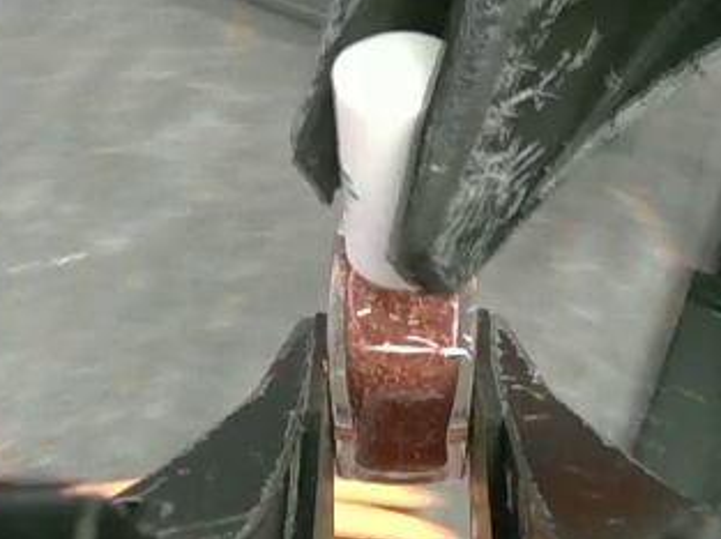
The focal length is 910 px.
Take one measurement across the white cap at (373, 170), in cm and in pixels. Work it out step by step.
True size ~ 3.2 cm
Endpoints: (361, 273), (390, 33)
Size in pixels = sqrt((390 - 361)**2 + (273 - 33)**2) = 242 px
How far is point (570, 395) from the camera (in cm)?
53.3
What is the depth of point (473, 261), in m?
0.113
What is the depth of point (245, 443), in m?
0.099
